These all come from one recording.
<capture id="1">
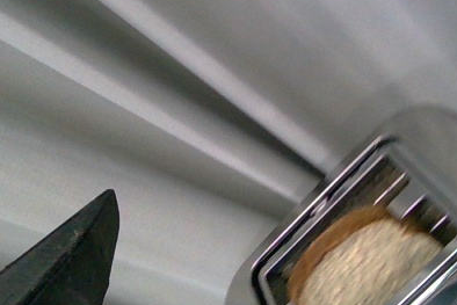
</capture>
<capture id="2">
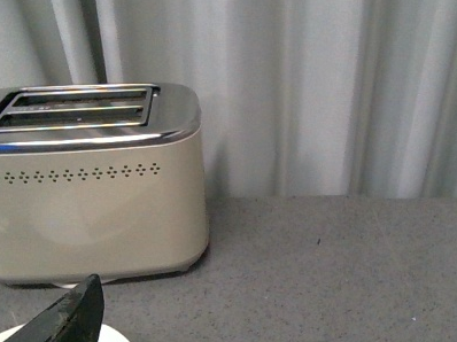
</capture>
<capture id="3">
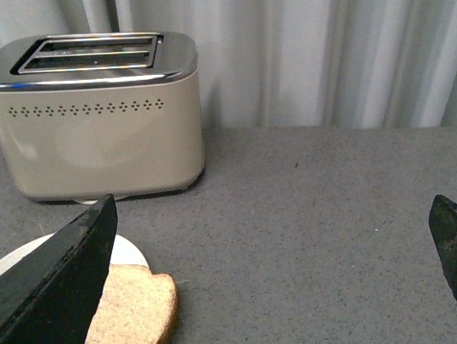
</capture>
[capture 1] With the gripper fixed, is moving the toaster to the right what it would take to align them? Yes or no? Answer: No
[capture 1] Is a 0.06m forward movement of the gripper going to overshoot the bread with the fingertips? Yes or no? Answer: No
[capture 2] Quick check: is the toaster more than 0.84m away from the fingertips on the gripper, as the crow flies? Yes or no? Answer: No
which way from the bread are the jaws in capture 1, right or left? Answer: Left
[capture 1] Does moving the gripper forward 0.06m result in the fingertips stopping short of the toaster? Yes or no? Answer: Yes
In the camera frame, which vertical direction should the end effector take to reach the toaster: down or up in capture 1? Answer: Down
